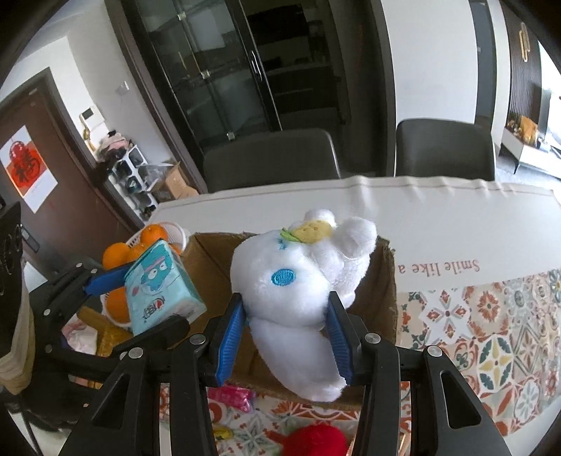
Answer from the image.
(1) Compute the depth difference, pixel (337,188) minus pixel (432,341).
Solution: Around 24.7cm, I think.
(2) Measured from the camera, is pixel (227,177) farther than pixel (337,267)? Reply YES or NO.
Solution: YES.
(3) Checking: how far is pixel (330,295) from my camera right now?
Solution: Maybe 10.9cm.
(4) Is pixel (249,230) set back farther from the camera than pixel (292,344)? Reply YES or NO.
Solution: YES.
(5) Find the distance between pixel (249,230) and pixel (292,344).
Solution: Somewhere around 38.0cm.
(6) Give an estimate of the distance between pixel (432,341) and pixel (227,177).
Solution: Around 59.9cm, point to point.
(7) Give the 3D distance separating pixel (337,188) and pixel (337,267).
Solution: About 39.8cm.
